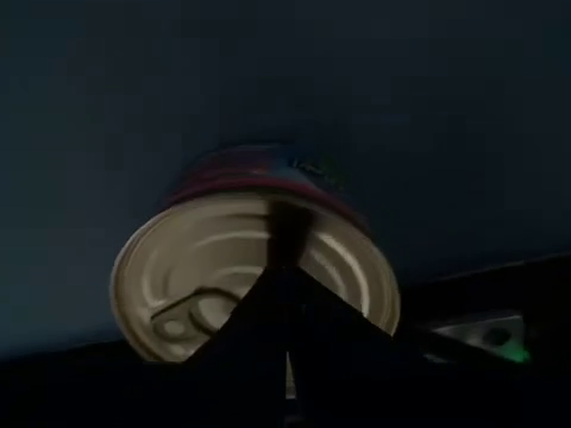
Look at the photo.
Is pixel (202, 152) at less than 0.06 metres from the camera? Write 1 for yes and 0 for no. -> 0
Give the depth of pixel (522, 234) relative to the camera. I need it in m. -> about 0.149 metres
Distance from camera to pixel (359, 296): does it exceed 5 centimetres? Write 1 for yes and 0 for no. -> 1
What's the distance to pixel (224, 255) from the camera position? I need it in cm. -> about 10.7 centimetres
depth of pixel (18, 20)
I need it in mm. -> about 109 millimetres
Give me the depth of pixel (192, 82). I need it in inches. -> about 4.7 inches
